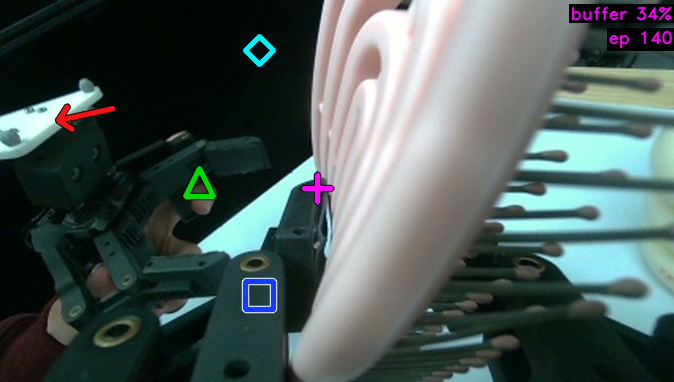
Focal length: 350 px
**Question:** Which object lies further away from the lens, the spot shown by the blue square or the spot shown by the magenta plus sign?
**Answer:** spot shown by the magenta plus sign

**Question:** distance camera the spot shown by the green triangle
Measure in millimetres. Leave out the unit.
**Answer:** 235

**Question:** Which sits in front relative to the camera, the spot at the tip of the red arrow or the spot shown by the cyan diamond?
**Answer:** spot at the tip of the red arrow

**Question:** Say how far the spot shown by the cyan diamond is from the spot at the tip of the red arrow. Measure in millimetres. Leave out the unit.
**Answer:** 818

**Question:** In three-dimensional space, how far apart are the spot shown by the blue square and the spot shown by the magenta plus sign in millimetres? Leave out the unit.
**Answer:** 42

